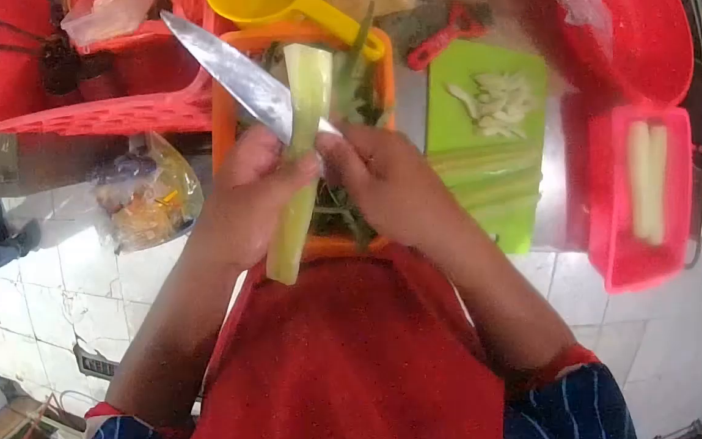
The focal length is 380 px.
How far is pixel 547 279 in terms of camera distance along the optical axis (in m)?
1.479

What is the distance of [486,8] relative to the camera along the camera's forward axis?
0.521 metres

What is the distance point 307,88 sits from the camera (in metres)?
0.275

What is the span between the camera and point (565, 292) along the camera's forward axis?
58.62 inches

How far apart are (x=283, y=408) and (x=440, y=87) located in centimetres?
48.0

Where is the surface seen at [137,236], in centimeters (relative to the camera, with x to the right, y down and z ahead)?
(-63.5, 4.8, 99.4)

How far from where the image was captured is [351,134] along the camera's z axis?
11.86 inches

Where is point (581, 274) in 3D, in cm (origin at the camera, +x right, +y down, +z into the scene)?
(109.3, 23.5, 149.5)

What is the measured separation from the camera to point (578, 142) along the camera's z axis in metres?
0.549

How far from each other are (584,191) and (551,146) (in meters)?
0.103

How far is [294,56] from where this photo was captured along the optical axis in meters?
0.259

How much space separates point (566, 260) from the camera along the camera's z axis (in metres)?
1.492

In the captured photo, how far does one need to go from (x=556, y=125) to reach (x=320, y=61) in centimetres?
46.5

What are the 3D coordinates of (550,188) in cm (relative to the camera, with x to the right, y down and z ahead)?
(33.6, -5.3, 56.0)

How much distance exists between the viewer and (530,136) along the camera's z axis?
1.802ft
